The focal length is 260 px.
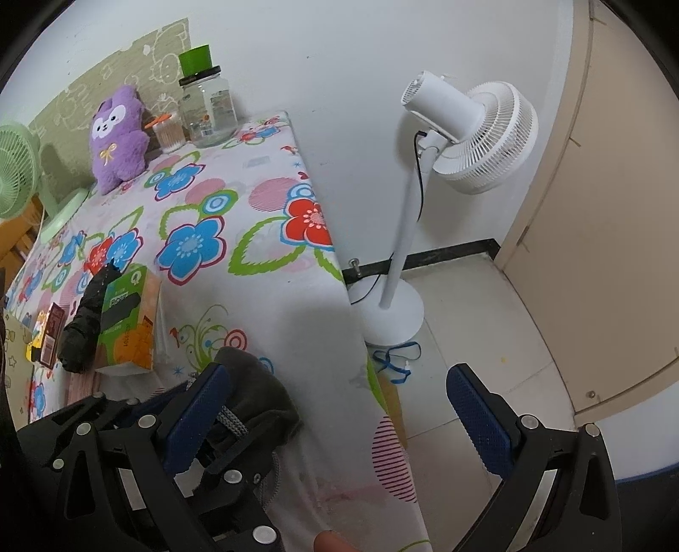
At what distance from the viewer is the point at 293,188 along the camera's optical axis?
26.7 cm

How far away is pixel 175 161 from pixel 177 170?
0.045 m

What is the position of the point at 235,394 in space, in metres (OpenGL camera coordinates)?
(-0.051, -0.051, -0.117)

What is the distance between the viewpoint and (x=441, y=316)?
1004 mm

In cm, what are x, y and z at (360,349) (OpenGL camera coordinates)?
(1.4, -3.7, -16.2)

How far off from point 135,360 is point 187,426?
0.092m

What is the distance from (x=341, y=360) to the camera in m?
0.158

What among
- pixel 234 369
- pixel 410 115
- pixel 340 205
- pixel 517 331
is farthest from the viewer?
pixel 517 331

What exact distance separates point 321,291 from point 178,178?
12.19 inches

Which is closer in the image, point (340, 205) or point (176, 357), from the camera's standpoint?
point (176, 357)

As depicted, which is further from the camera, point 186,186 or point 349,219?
point 349,219

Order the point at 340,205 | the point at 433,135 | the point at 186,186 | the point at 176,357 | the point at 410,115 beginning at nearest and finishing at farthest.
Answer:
1. the point at 176,357
2. the point at 186,186
3. the point at 433,135
4. the point at 410,115
5. the point at 340,205

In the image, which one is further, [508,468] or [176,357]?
[176,357]

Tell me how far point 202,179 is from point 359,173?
47.6 centimetres

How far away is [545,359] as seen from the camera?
83.9 cm

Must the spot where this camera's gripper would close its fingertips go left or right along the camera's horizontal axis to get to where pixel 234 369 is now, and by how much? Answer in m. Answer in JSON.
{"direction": "left", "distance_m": 0.054}

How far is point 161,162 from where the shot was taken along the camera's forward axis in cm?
36.8

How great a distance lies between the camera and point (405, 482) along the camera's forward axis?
115 millimetres

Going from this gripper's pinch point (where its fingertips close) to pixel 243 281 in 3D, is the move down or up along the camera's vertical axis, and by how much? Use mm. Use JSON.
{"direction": "up", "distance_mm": 44}

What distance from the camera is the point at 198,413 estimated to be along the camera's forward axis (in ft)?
0.259

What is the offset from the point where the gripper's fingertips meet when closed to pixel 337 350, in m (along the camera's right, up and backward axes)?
(-0.001, -0.001, -0.033)

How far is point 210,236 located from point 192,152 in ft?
0.913

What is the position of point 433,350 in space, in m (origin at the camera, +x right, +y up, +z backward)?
(0.362, -0.227, -0.927)

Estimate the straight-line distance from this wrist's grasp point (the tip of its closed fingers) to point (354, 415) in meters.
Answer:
0.037

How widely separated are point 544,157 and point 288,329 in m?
1.070

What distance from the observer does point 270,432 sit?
11.0cm

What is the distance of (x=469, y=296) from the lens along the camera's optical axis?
1047 mm
